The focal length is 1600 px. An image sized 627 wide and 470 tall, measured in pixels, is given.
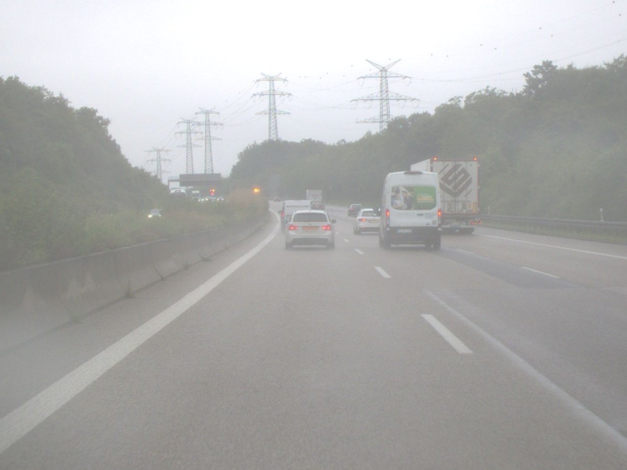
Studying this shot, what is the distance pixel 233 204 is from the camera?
62.6 m

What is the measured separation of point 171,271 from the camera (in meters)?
32.5

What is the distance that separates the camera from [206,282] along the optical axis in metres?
31.8

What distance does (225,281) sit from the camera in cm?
3263

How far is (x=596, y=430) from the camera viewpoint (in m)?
10.9

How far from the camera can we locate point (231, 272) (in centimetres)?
3674

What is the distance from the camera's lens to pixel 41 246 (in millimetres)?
18411

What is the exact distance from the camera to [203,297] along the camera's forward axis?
27.0 meters
